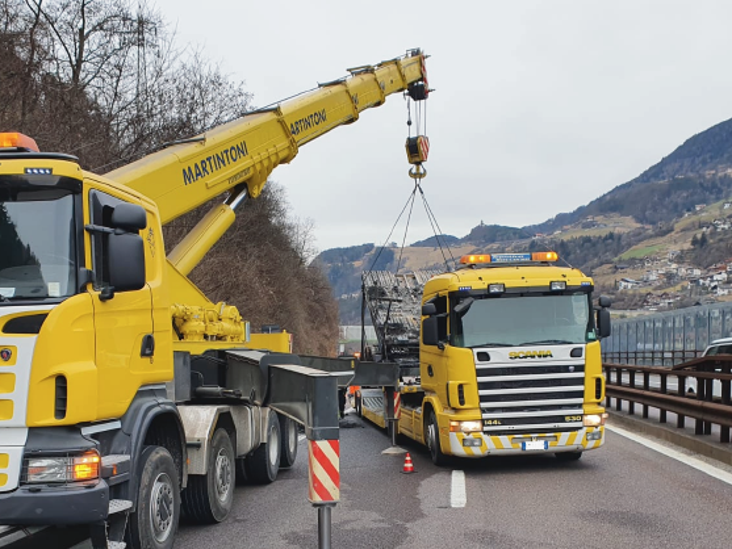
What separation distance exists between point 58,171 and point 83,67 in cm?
2131

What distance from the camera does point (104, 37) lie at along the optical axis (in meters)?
25.2

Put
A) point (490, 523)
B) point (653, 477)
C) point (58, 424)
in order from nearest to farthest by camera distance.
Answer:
point (58, 424), point (490, 523), point (653, 477)

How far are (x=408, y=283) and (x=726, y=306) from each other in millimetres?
22596

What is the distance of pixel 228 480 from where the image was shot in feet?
27.6

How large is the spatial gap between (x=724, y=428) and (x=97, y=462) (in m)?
9.29

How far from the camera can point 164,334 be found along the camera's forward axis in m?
7.05

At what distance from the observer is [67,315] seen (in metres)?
5.26

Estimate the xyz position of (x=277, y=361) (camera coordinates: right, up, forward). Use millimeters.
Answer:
(-1015, -1006, 9536)

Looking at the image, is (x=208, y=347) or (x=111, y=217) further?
(x=208, y=347)

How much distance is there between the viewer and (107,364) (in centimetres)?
571

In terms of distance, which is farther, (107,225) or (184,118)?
(184,118)

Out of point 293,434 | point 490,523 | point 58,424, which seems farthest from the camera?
point 293,434

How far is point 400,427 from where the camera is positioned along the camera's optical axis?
47.1 feet

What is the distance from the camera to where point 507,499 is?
912 cm

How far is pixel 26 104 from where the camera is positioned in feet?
60.4

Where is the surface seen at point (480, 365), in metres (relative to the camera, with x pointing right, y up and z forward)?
(1.51, -1.21, 11.06)

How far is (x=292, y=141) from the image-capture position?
13446mm

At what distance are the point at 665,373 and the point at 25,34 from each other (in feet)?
51.3

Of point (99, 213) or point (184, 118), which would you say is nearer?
point (99, 213)

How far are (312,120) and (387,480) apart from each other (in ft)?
21.4

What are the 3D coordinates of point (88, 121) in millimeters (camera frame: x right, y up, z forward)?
(-7466, 4123, 22096)

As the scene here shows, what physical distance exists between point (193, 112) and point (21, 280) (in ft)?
78.0
